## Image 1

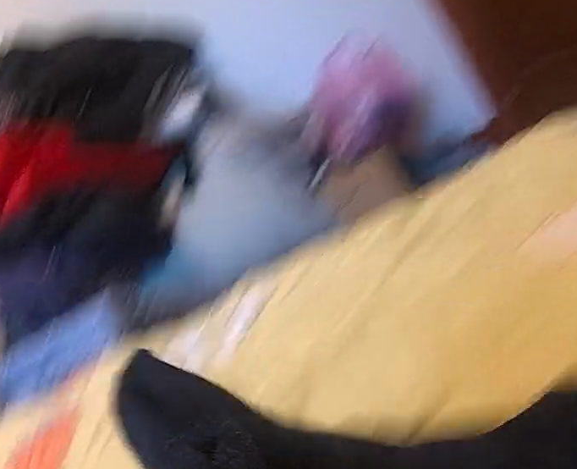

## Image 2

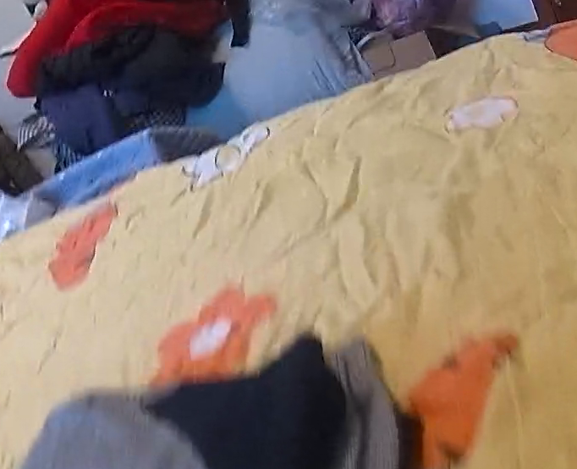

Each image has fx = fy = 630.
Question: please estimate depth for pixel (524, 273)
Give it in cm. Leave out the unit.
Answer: 31.6

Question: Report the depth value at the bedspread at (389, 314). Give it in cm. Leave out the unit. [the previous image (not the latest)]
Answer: 36.9

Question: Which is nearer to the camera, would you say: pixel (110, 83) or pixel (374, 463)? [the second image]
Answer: pixel (374, 463)

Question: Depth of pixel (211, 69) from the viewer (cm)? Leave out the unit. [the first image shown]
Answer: 211.0

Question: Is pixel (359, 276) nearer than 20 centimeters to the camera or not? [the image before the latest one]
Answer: No.

